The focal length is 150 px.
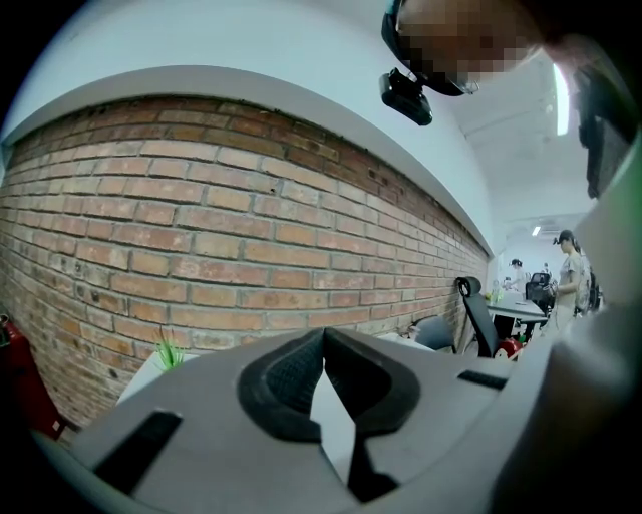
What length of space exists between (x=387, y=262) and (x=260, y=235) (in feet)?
1.469

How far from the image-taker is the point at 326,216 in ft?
1.412

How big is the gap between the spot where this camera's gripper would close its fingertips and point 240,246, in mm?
304

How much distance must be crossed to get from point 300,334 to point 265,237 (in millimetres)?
302

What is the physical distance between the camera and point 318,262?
0.417 m

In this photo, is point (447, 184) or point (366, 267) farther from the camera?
point (447, 184)

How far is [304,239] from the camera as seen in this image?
39.9cm

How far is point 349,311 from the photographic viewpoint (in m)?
0.463

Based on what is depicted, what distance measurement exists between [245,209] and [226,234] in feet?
0.246

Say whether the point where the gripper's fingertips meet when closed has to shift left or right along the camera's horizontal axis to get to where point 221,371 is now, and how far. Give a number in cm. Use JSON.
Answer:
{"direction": "left", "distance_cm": 5.3}

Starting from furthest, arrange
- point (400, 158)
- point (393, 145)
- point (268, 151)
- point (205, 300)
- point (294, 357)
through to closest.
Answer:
1. point (400, 158)
2. point (393, 145)
3. point (268, 151)
4. point (205, 300)
5. point (294, 357)

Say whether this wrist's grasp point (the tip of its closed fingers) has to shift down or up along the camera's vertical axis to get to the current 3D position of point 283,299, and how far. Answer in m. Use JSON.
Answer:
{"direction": "down", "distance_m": 0.059}

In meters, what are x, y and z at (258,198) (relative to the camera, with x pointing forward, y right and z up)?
(0.346, -0.158, 0.143)

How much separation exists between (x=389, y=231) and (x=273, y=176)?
44.9cm

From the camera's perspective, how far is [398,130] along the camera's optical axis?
0.401m

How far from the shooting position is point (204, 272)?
29.0cm

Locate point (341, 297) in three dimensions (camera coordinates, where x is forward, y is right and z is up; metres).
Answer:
(0.450, 0.060, -0.128)

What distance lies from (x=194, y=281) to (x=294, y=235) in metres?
0.265

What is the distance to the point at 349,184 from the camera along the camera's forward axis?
1.537ft

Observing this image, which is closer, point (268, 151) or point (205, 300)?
point (205, 300)

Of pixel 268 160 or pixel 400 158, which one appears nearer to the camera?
pixel 268 160

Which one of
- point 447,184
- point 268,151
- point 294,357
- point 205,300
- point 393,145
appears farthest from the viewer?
point 447,184

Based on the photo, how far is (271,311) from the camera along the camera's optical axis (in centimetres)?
35.7

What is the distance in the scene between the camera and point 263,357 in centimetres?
6.6

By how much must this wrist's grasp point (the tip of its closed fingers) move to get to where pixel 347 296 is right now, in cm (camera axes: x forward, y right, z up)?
(35.0, 7.2, -7.5)

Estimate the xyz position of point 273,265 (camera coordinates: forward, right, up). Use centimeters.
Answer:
(36.2, -12.0, -2.4)
